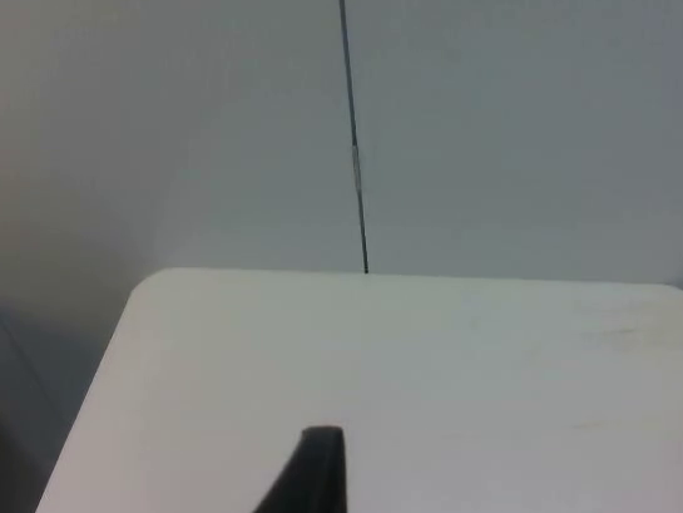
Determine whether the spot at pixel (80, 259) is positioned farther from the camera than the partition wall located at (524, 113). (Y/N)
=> Y.
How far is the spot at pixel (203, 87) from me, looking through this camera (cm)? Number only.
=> 58.5
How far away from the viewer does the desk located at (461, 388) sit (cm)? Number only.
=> 61.6
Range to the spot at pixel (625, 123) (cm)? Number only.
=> 56.5
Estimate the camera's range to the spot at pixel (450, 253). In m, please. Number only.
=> 0.684
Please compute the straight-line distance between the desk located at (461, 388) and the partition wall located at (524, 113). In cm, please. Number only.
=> 22.1
